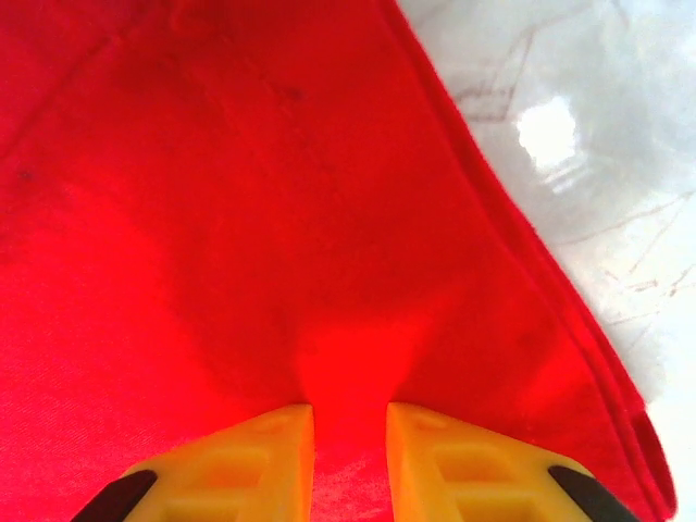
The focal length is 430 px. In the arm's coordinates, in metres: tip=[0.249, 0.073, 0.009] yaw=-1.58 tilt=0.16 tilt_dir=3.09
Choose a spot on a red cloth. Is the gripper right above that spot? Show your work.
Red cloth: at (257, 216)
Going straight down, the gripper lands at: (349, 423)
Offset right in the image ≈ -0.012 m
Offset up in the image ≈ 0.052 m
Image right, in the arm's axes = (cos(yaw), sin(yaw)) = (cos(-1.58), sin(-1.58)) = (-0.009, -1.000)
Image up, in the arm's axes = (-sin(yaw), cos(yaw)) = (1.000, -0.009)
Move = offset right × image right + offset up × image up = -0.012 × (-0.009, -1.000) + 0.052 × (1.000, -0.009) = (0.052, 0.012) m
Target = tip + move = (0.249, 0.073) + (0.052, 0.012) = (0.301, 0.085) m
Distance to move = √(0.052² + 0.012²) = 0.053 m
Lined up (within 0.02 m)? 0.053 ≥ 0.02, so no
